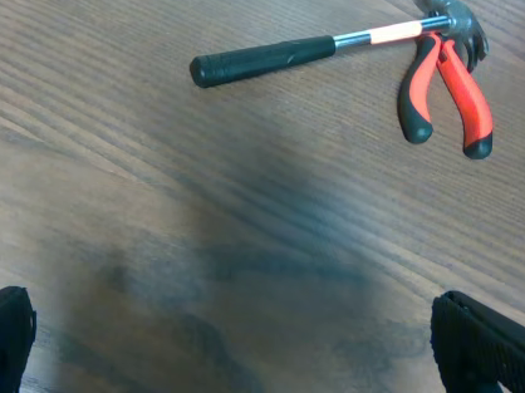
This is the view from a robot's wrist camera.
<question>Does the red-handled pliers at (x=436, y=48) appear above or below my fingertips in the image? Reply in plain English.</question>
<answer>The red-handled pliers at (x=436, y=48) appears above the fingertips in the image.</answer>
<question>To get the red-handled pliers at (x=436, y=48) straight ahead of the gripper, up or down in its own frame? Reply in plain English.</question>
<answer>For pointing at the red-handled pliers at (x=436, y=48), the required vertical shift in gripper coordinates is up.</answer>
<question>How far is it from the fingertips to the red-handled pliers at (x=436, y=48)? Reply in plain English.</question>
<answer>The distance separating the red-handled pliers at (x=436, y=48) from the fingertips is 22.1 centimetres.</answer>
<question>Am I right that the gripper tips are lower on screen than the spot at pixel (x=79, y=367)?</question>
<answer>No.</answer>
